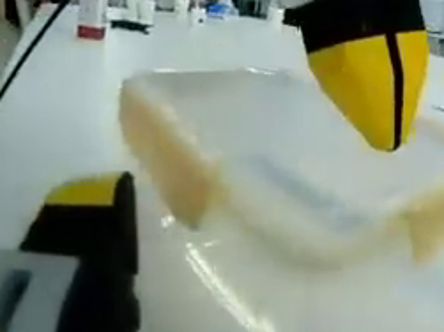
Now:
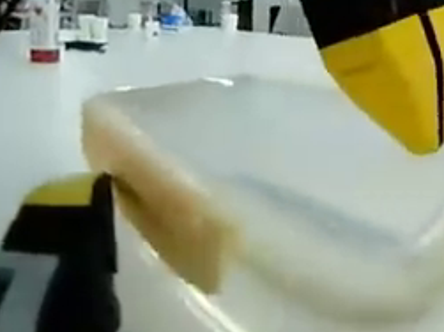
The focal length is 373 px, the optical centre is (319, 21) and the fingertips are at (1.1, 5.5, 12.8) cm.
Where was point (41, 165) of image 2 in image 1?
[79, 133]
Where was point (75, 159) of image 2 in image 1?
[110, 130]
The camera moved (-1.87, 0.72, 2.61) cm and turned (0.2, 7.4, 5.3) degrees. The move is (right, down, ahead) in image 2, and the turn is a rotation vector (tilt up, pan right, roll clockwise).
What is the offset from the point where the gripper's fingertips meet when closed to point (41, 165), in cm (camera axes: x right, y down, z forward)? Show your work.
Match in image 1: (79, 133)
Lens distortion: too large to triangulate
Depth: about 20.5 cm
Right of the camera: about -20.8 cm
Down from the camera: about 10.7 cm
Offset = (right, down, depth) - fingertips = (-20.8, 10.7, 20.5) - (1.1, 5.5, 12.8) = (-21.9, 5.2, 7.7) cm
Would closing now pinch that exact spot? no
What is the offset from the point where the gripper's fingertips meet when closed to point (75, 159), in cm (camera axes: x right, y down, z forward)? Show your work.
Match in image 1: (110, 130)
Lens distortion: too large to triangulate
Depth: about 22.9 cm
Right of the camera: about -19.0 cm
Down from the camera: about 10.7 cm
Offset = (right, down, depth) - fingertips = (-19.0, 10.7, 22.9) - (1.1, 5.5, 12.8) = (-20.1, 5.2, 10.1) cm
Would closing now pinch that exact spot? no
